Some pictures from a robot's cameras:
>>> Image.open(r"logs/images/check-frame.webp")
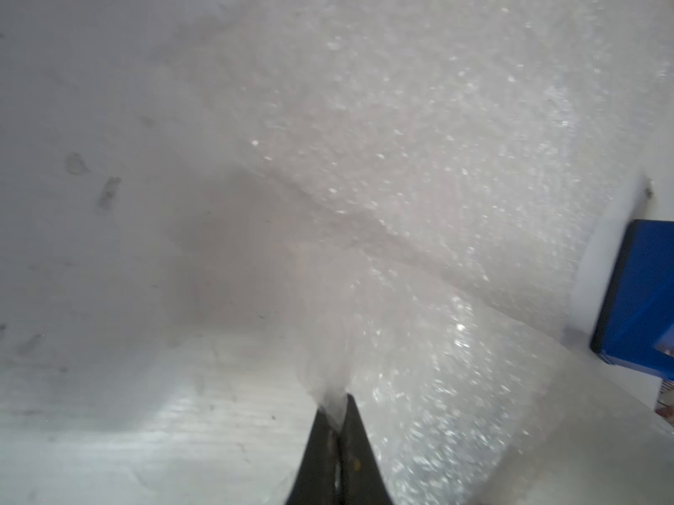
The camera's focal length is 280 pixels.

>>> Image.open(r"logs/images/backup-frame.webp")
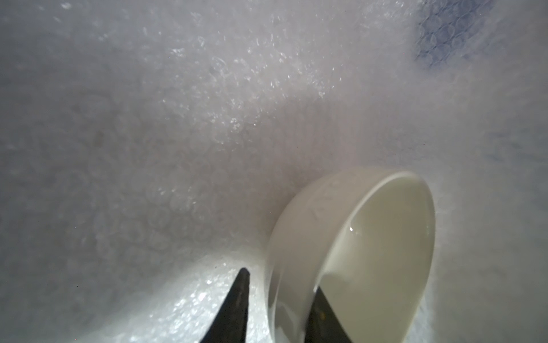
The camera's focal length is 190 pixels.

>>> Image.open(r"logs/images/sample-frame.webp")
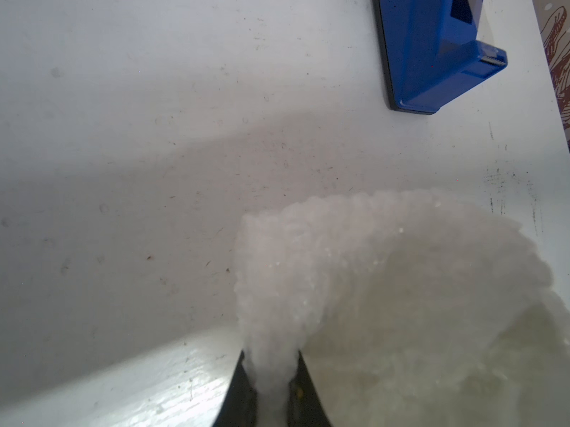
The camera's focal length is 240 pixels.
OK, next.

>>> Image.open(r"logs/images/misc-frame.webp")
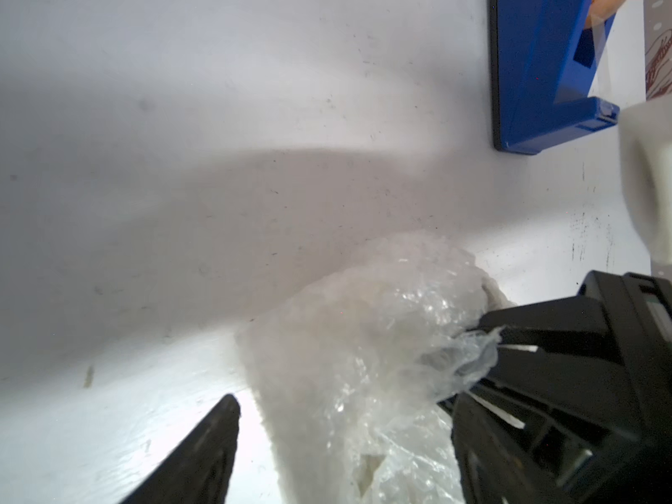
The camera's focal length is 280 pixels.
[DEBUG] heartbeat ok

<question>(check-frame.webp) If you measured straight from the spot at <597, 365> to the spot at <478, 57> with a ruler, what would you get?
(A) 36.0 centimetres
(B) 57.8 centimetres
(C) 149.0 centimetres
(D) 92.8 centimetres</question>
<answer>A</answer>
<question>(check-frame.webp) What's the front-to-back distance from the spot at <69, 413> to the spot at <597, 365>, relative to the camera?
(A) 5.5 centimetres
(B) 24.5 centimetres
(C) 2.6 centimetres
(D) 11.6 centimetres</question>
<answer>B</answer>
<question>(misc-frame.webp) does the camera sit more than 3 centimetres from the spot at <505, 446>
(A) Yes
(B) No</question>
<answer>A</answer>
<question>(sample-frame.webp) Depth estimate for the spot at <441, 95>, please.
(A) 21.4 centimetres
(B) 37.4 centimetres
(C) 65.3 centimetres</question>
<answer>A</answer>
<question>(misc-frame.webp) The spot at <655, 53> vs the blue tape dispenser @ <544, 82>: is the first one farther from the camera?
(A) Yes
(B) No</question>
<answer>A</answer>
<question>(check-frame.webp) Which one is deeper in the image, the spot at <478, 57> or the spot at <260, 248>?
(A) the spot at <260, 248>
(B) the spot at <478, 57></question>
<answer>B</answer>
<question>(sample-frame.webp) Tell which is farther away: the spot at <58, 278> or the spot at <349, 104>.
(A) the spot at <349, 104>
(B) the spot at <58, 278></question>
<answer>A</answer>
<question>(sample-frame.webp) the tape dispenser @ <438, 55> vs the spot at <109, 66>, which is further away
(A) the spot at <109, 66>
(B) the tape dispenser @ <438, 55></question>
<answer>B</answer>
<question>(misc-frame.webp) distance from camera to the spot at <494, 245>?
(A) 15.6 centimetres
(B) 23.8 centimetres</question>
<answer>B</answer>
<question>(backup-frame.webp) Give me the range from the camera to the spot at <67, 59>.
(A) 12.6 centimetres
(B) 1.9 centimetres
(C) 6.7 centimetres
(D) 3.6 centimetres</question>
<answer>C</answer>
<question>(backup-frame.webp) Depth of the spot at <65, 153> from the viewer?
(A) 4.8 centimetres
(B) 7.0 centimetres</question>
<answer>B</answer>
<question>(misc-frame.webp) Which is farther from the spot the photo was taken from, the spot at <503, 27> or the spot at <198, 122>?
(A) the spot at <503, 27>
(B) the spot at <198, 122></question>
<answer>A</answer>
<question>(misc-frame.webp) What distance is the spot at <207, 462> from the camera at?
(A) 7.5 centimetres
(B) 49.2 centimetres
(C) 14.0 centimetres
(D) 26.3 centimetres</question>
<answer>A</answer>
